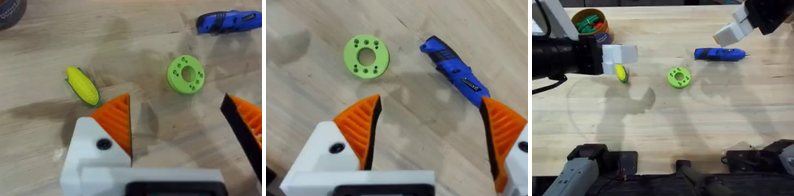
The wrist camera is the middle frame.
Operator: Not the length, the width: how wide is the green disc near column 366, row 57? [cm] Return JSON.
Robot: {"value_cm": 8.7}
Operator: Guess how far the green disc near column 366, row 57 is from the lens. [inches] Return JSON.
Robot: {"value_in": 16.5}
